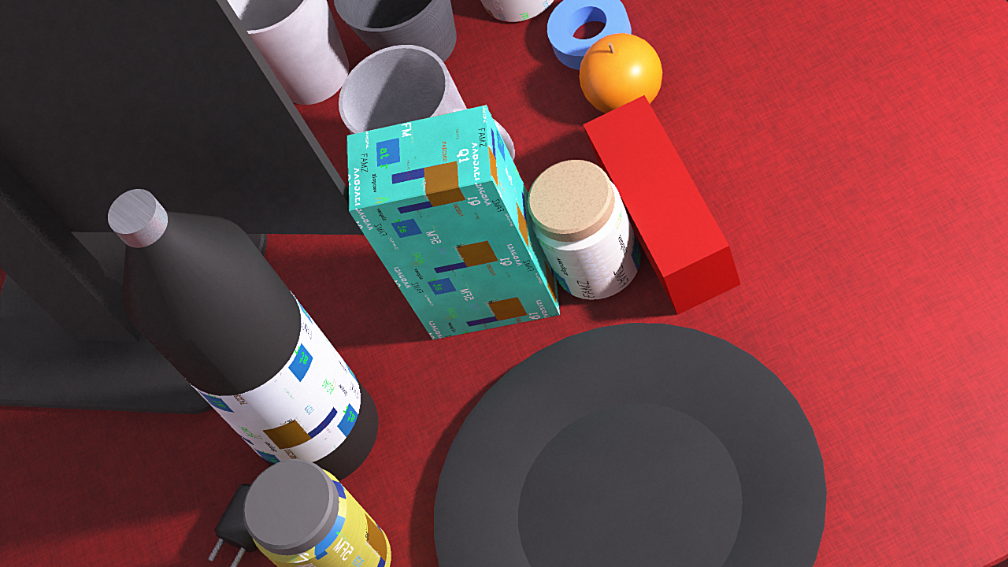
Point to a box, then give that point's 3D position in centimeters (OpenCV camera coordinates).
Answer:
[451,222], at (-3.4, -4.0, 112.0)

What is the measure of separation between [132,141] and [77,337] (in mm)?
283

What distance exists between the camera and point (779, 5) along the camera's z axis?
4.327ft

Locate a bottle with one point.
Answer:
(240, 336)

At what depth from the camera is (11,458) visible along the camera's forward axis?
1.302 metres

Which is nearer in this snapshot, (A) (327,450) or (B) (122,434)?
(A) (327,450)

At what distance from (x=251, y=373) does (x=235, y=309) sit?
2.52 inches

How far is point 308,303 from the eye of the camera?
51.17 inches

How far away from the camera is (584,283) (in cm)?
120.9

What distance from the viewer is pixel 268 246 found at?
1.335 meters

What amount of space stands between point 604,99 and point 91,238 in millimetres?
430

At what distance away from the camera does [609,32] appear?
4.348 feet

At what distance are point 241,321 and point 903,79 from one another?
1.748 ft

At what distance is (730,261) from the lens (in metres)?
1.180

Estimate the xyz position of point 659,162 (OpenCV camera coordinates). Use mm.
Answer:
(110, -86, 1211)

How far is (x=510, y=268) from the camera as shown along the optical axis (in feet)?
3.858

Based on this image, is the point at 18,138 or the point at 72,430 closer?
the point at 18,138

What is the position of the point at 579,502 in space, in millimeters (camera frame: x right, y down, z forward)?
(51, 148, 1158)

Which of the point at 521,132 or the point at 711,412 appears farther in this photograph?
the point at 521,132
